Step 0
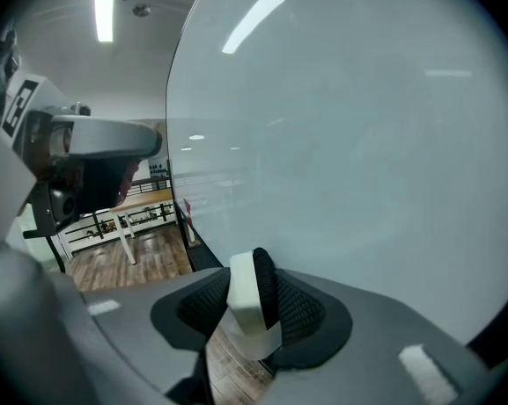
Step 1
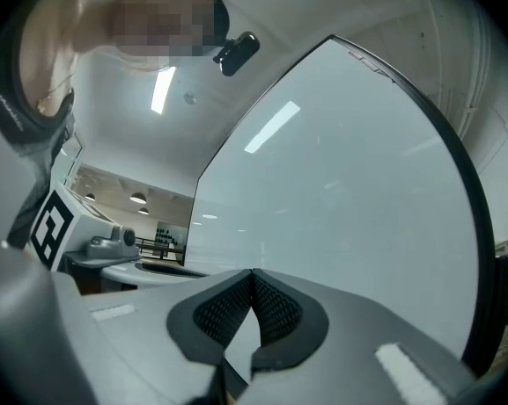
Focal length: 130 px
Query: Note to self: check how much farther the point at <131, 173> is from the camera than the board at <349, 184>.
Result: 1855 millimeters
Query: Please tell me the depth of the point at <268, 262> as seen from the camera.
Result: 239 millimeters
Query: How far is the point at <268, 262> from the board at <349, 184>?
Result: 189 millimeters
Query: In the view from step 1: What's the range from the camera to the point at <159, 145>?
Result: 2196 millimeters
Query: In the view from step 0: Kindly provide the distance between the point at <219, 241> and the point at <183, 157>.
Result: 316 millimeters
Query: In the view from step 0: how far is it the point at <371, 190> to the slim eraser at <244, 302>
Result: 105 millimeters
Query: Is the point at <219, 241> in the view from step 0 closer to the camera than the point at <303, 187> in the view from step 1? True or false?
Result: false
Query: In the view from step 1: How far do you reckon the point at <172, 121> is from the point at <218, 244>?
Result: 2466 millimeters
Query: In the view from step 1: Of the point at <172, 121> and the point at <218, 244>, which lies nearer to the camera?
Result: the point at <218, 244>
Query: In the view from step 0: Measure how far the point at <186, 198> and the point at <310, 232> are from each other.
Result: 486 millimeters
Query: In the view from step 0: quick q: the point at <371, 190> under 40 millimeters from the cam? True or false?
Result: false
